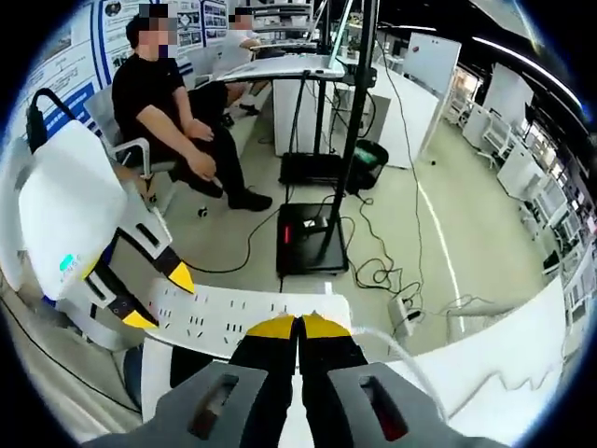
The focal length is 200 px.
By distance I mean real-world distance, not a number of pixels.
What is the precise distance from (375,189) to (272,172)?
31.25 inches

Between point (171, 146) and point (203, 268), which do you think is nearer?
point (171, 146)

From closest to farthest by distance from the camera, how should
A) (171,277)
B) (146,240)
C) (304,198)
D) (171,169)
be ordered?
(146,240) → (171,277) → (171,169) → (304,198)

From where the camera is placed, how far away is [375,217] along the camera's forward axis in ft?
4.004

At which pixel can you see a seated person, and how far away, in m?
[178, 112], 0.658 m

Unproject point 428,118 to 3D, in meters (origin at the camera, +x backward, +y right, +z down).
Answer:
(-1.093, 1.010, -0.838)

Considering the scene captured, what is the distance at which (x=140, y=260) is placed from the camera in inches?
39.56

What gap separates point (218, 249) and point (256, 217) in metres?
0.314

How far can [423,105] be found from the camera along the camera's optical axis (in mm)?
1021

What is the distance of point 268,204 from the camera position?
1.234 meters

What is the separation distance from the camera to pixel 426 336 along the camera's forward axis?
2.510 ft

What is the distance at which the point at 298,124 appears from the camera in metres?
1.366

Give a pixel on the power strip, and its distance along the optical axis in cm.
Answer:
(243, 313), 17.5 cm

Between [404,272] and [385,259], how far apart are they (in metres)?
0.140

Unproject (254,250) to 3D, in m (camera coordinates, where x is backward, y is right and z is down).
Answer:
(-1.078, -0.243, 0.134)

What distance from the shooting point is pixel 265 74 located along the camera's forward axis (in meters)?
0.297

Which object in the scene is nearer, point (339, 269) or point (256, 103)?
point (339, 269)

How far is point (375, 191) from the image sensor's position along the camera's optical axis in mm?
1357

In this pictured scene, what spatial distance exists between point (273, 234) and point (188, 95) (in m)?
0.915
